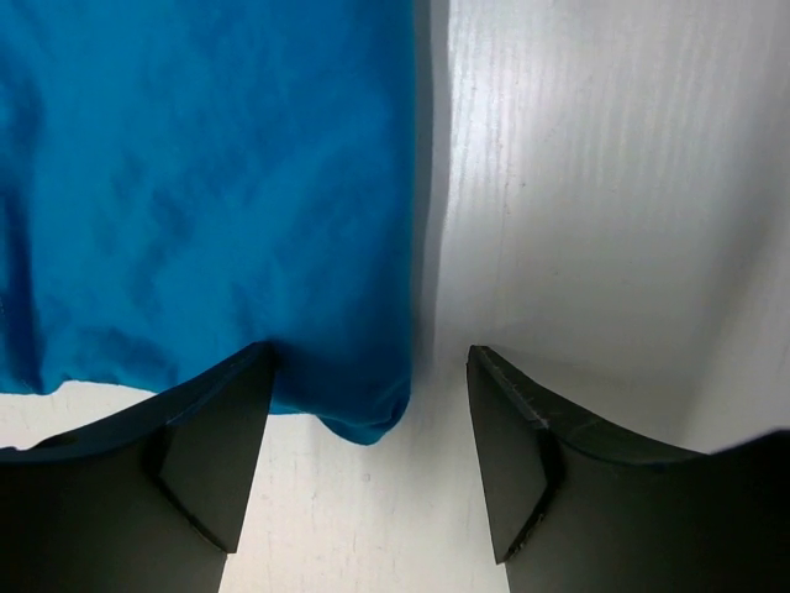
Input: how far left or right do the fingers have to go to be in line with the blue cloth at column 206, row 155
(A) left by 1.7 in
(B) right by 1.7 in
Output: A
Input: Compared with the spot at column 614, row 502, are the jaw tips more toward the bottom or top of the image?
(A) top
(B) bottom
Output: A
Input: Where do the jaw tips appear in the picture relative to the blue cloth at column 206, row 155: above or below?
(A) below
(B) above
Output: A
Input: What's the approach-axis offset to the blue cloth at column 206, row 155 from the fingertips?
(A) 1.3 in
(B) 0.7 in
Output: A
